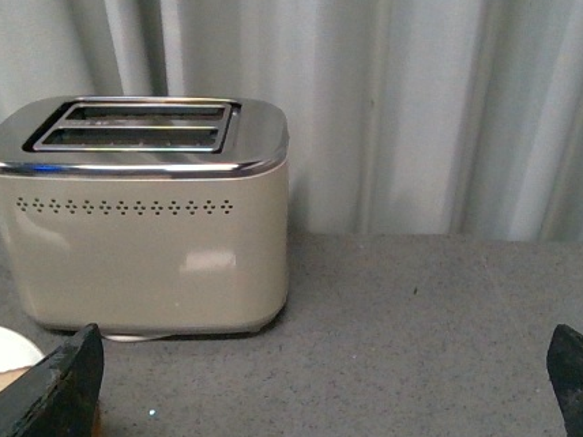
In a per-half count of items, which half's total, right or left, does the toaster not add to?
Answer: right
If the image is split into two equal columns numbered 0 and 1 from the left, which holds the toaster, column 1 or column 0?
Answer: column 0
